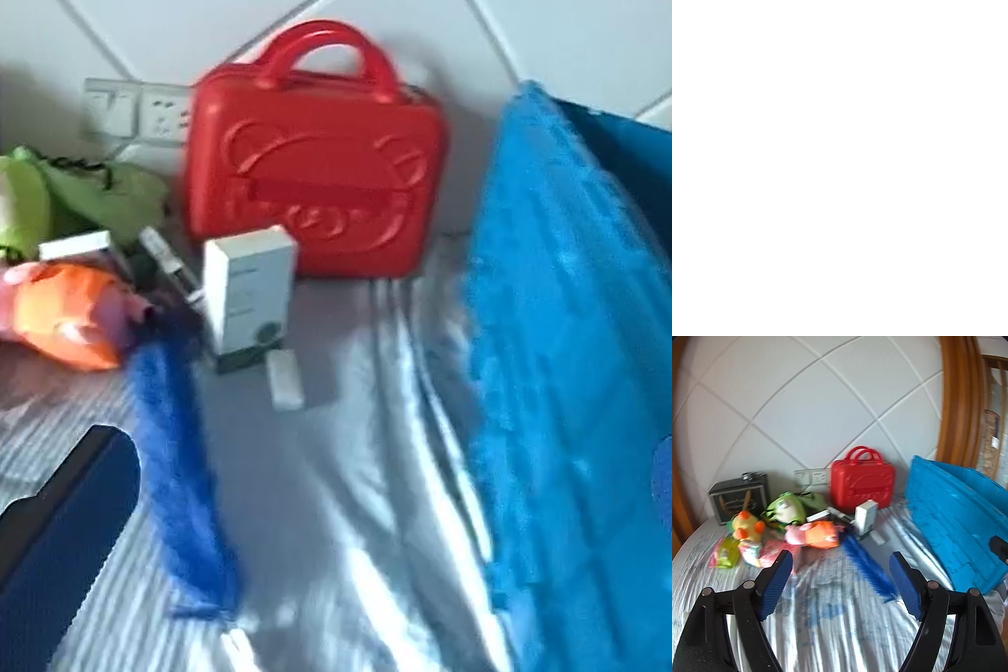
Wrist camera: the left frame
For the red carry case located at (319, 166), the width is 28.8 cm.
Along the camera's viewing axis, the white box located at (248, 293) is 54.8 cm out.
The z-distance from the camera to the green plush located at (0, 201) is 50.8 cm.
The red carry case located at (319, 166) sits 66.2 cm from the camera.
